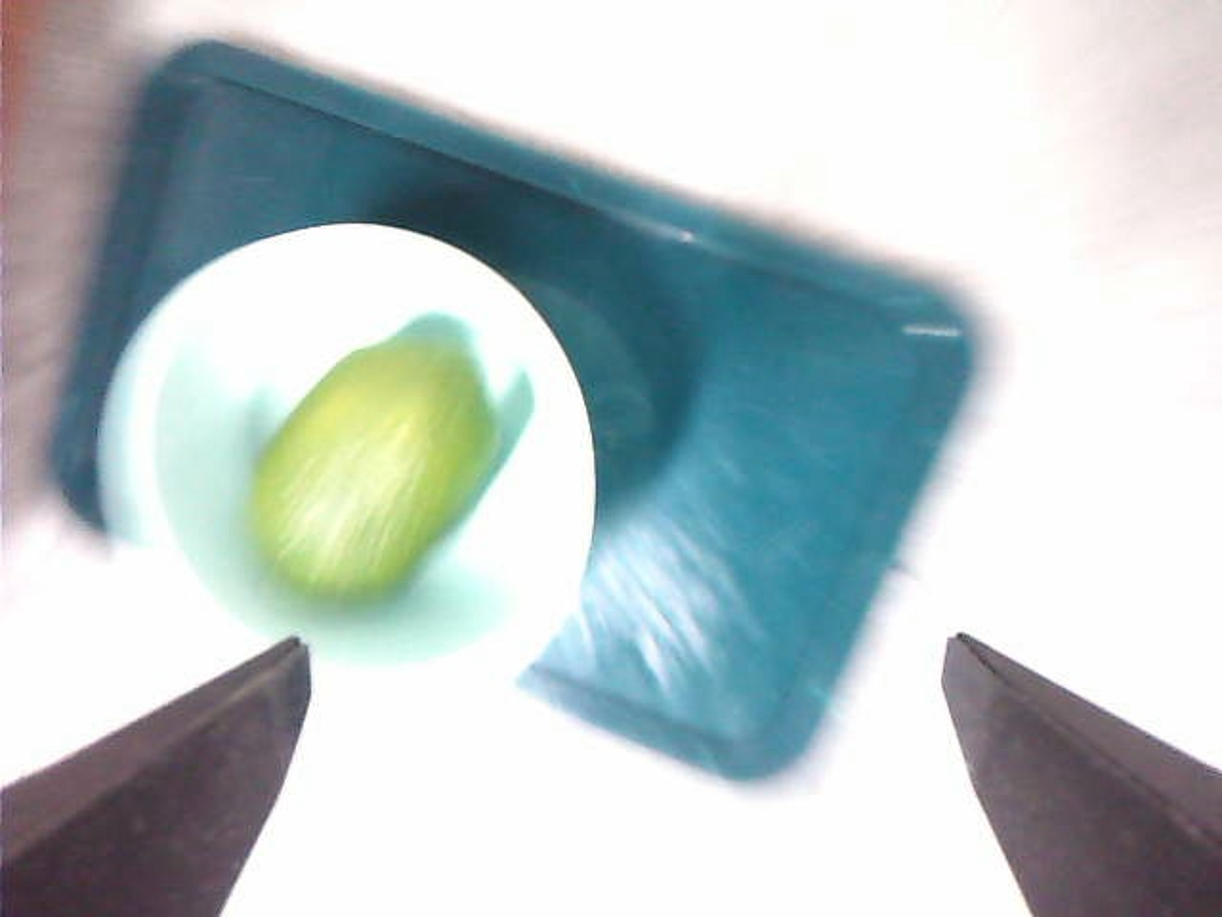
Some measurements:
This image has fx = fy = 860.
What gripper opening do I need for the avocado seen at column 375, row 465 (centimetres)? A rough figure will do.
I'd say 5 cm.
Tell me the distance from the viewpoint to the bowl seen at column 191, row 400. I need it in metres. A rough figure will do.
0.22 m, roughly.
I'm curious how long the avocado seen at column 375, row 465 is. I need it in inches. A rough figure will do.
Estimated 3 in.
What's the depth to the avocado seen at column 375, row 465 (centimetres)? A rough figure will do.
21 cm.
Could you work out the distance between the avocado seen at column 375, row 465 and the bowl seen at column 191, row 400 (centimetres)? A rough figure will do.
Close to 5 cm.
